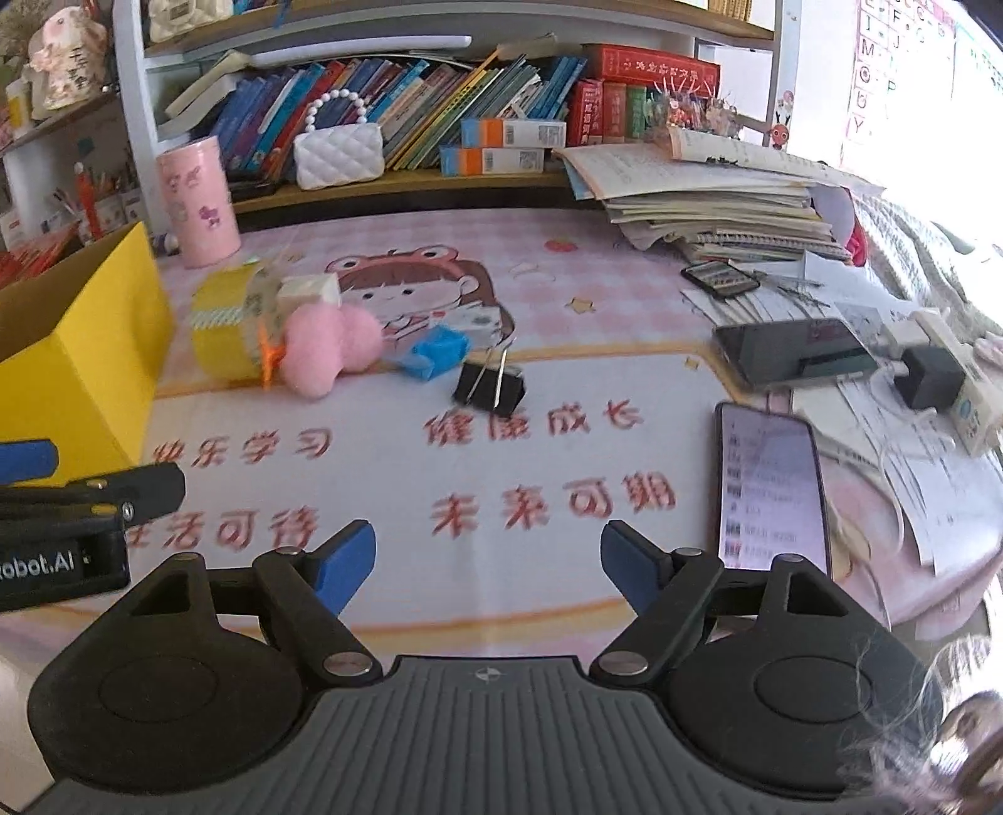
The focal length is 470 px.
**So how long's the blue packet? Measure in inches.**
2 in or so.

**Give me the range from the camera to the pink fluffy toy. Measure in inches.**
It's roughly 12 in from the lens.

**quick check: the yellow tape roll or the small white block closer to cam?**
The yellow tape roll, it seems.

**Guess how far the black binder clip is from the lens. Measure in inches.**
I'd estimate 12 in.

